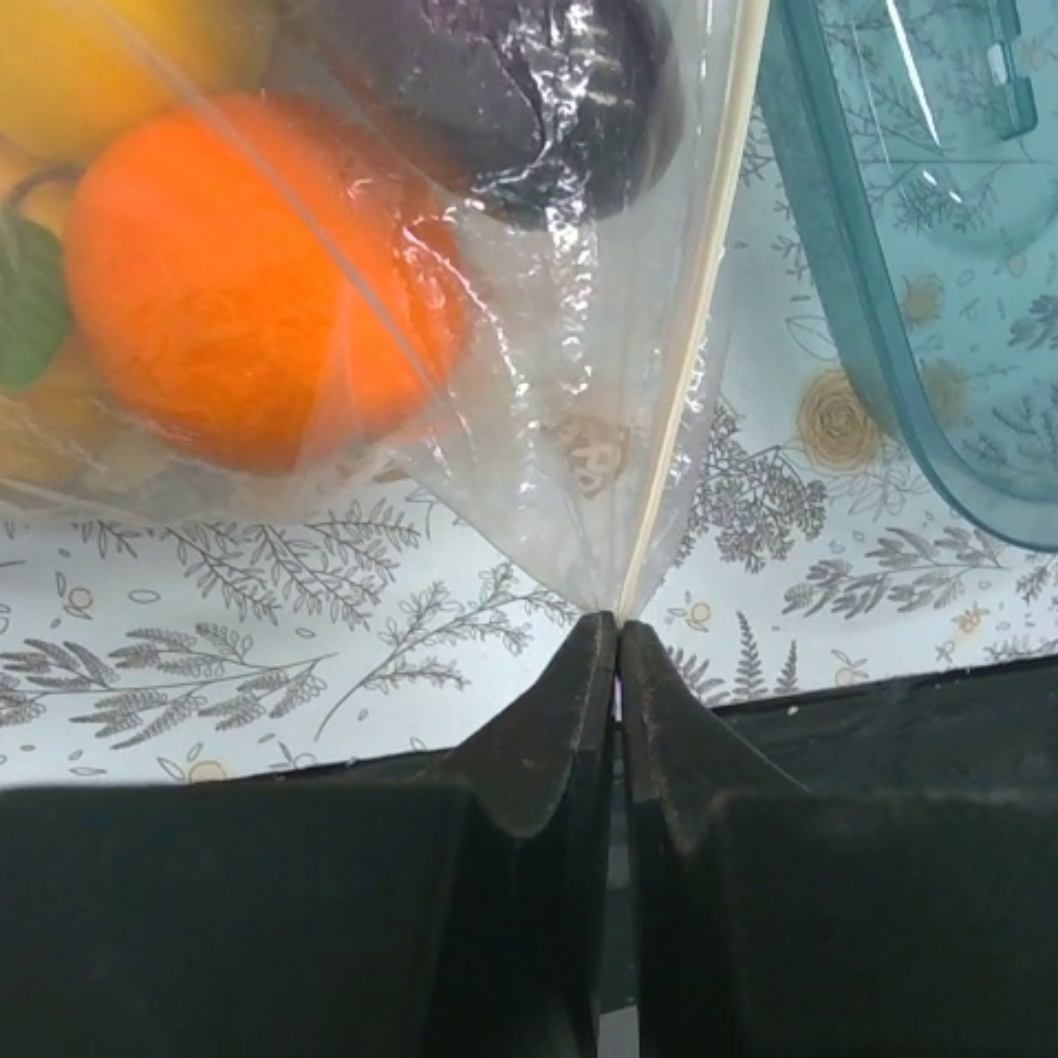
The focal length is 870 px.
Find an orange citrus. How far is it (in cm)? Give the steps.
Pixel: (267, 287)
Opposite edges: (96, 348), (438, 206)
Apparent size = sqrt((438 - 96)^2 + (348 - 206)^2) = 370 px
Physical size: about 8.7 cm
Distance = focal length * physical size / apparent size = 870 * 8.7 / 370 = 20.5 cm
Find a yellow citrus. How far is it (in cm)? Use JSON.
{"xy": [60, 76], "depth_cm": 19.1}
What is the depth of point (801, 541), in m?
0.331
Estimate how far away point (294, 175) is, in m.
0.199
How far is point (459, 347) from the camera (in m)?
0.205
